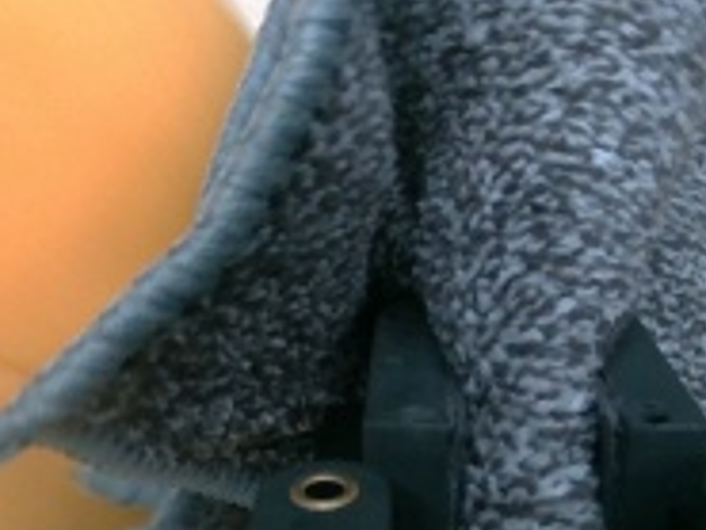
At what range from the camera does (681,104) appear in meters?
0.09

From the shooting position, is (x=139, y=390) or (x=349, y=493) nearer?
(x=349, y=493)

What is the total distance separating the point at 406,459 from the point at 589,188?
34 millimetres

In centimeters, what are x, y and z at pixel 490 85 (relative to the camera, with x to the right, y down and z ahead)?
(1.5, -1.9, 8.9)

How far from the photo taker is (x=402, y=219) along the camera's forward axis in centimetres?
9.7

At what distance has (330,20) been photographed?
88 millimetres

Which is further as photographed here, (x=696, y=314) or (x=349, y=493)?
(x=696, y=314)

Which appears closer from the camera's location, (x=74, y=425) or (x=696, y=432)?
(x=696, y=432)

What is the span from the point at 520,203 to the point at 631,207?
0.038 ft

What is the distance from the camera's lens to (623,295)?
84 millimetres

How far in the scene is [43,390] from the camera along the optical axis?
0.10 m

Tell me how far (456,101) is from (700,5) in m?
0.03

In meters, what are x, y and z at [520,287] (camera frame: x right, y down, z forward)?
(0.017, 0.002, 0.084)

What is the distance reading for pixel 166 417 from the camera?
0.10 meters

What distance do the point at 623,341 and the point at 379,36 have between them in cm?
4.3

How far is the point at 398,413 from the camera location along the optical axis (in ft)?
0.25

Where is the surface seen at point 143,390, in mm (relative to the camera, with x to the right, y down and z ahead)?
(-23, 14, 96)

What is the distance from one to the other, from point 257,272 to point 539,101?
0.04 metres

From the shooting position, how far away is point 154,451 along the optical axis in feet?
0.33

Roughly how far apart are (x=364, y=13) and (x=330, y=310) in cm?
3.3

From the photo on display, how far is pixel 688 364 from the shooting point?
103mm
